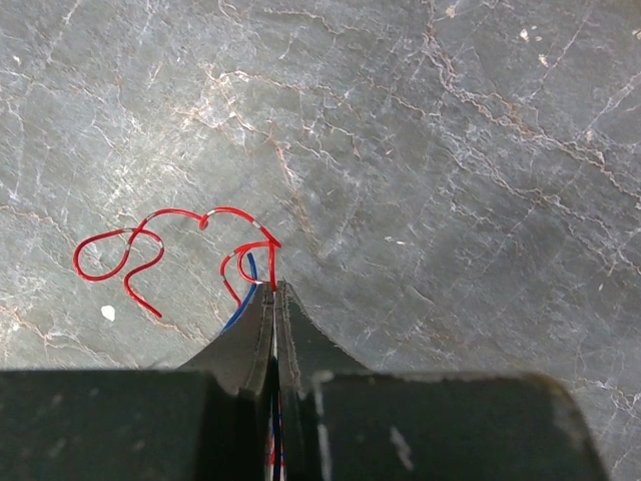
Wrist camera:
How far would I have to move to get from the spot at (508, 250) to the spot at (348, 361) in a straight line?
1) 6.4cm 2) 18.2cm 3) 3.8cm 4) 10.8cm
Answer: 4) 10.8cm
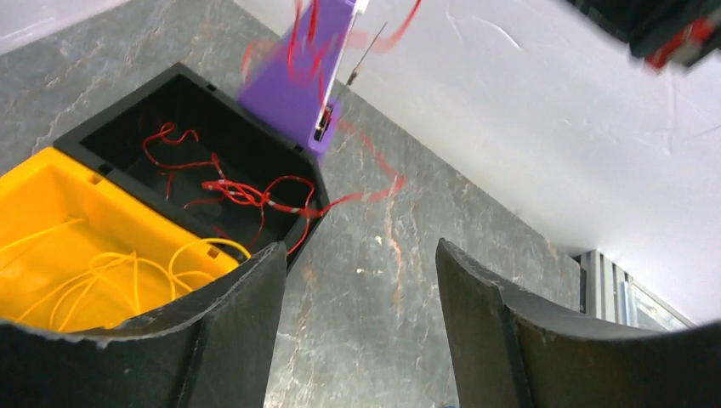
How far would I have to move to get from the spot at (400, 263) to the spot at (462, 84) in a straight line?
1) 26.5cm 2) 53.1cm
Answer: 1) 26.5cm
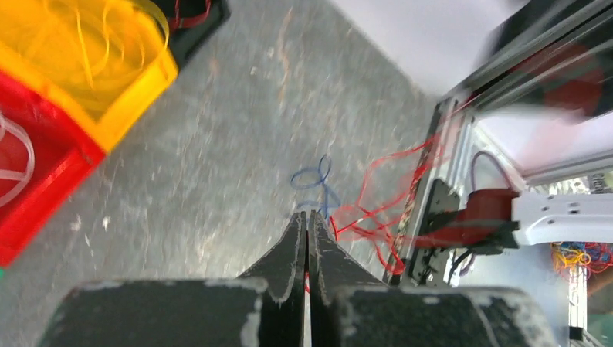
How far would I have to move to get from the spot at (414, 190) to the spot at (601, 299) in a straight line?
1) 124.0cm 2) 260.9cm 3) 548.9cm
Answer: 2) 260.9cm
